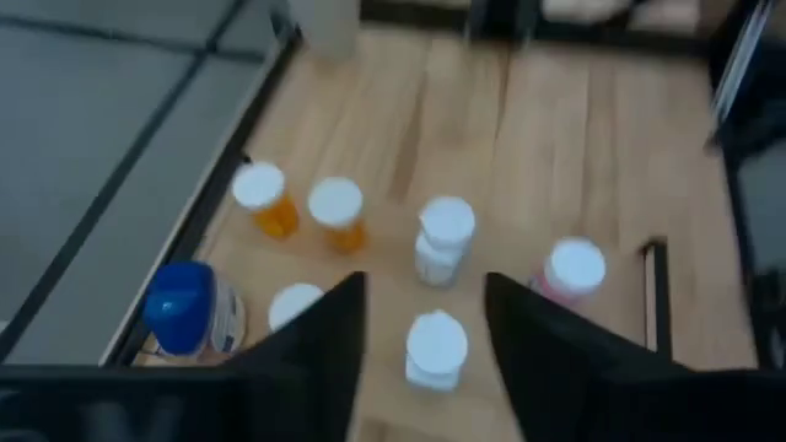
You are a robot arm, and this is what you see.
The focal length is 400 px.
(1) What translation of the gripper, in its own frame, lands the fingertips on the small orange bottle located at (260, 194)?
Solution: Left: 0.126 m, down: 0.036 m and forward: 0.231 m
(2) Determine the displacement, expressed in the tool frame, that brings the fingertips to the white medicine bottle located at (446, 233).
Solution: Right: 0.028 m, down: 0.055 m and forward: 0.186 m
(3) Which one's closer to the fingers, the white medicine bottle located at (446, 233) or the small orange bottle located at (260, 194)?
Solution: The white medicine bottle
